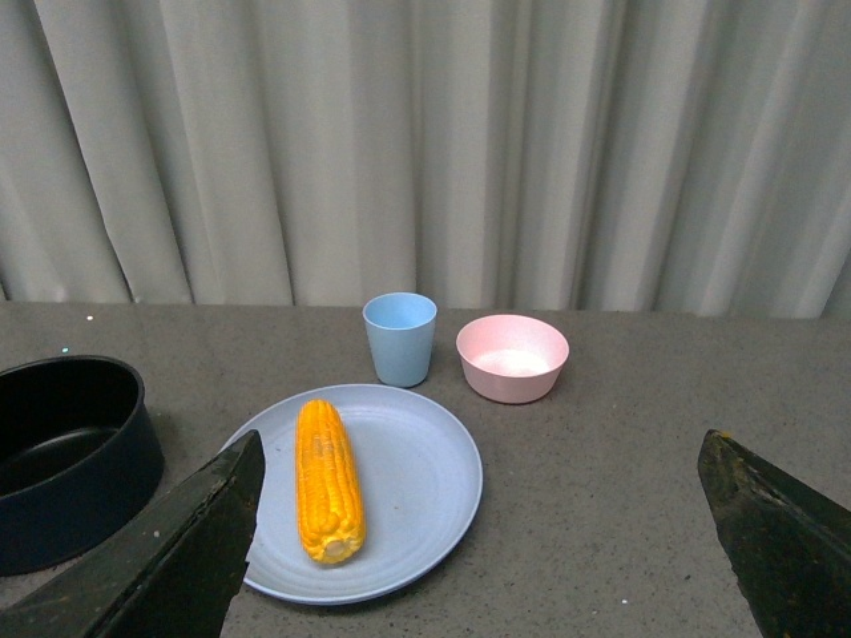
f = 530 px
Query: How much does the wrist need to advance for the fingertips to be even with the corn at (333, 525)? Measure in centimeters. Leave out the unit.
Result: 16.9
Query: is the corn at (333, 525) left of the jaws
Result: Yes
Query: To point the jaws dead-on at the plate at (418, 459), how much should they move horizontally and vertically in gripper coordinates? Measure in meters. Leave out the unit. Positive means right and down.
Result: (-0.016, 0.272)
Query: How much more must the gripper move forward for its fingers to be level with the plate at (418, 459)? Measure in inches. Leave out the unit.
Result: 10.8
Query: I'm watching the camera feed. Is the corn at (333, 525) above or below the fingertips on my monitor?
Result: Below
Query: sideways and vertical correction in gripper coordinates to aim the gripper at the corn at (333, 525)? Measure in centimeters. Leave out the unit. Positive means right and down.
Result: (-7.3, 23.2)
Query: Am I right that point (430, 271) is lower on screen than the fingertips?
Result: No
